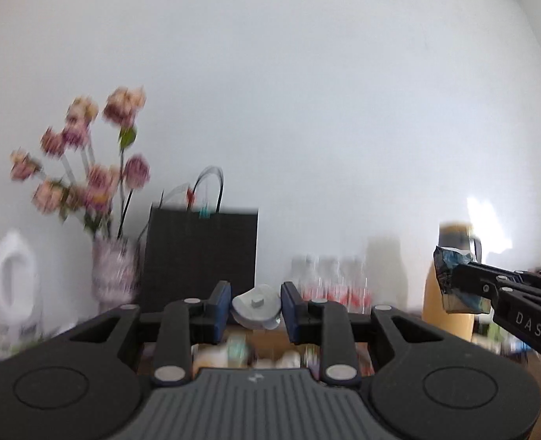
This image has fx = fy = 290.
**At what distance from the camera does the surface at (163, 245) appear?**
62.5 centimeters

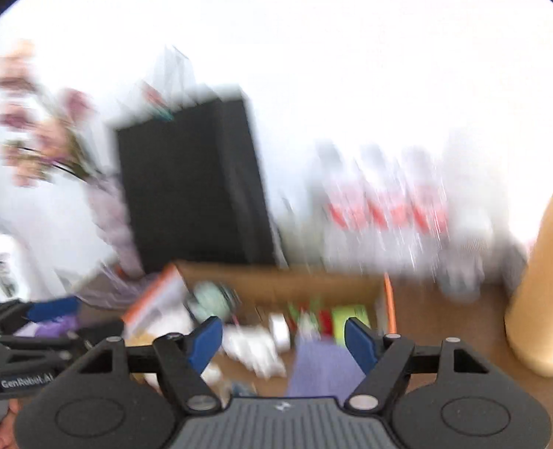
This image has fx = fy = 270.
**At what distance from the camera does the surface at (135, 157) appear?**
42.5 centimeters

